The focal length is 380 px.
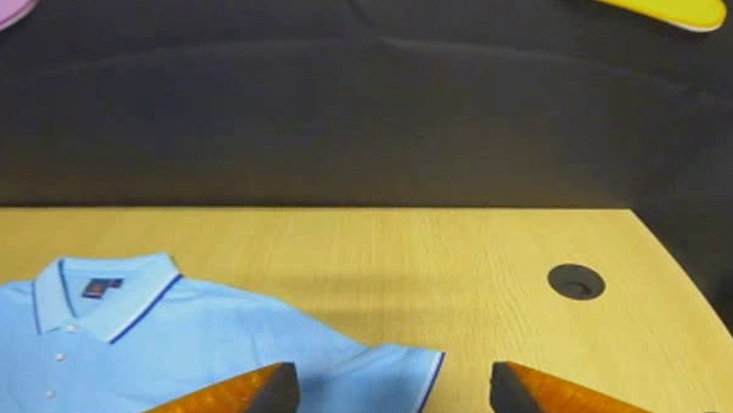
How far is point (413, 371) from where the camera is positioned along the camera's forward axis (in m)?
0.228

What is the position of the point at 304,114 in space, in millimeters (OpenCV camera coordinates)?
(-55, -93, 319)

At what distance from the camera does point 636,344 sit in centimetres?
22.7

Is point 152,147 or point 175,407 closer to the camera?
point 175,407

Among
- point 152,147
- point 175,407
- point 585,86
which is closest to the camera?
point 175,407

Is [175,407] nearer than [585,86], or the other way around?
[175,407]

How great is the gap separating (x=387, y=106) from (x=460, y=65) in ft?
0.246

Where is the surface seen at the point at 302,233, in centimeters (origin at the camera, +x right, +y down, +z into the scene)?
(-6.6, 3.1, 38.0)

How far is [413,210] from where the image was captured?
0.416m

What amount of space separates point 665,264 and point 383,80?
372 millimetres

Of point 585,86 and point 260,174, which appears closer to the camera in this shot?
point 585,86

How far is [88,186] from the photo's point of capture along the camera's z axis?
1.262 feet

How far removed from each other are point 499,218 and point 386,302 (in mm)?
184

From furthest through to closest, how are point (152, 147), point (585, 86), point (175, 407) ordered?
point (152, 147) > point (585, 86) > point (175, 407)

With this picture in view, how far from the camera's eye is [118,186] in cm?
39.0

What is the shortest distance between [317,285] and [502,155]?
22.7cm

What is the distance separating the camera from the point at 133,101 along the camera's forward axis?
0.286 m

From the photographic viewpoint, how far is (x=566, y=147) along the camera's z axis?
33.6 cm

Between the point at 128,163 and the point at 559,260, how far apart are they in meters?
0.481

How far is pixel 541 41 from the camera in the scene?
0.246 metres

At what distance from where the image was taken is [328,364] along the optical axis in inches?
9.40

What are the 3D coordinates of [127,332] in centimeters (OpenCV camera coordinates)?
(-20.8, 11.5, 24.8)

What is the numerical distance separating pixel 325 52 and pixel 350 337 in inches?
9.75
